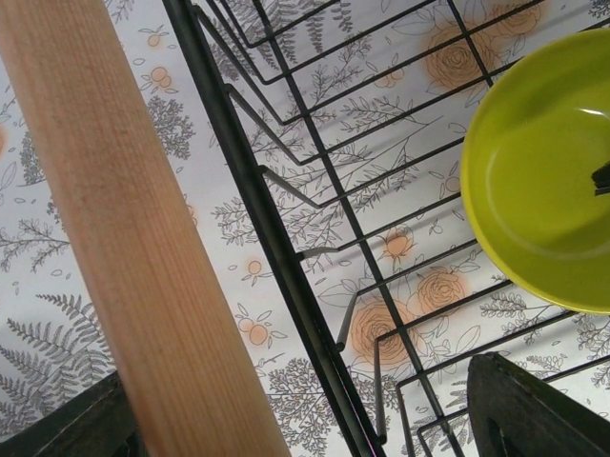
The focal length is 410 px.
Pushing the wooden handle from its right side in the image, would it travel toward the edge or the middle of the photo?
a. the middle b. the edge

b

If you push the wooden handle toward the centre of the photo, on which side of it are you, left or right?
a. left b. right

a

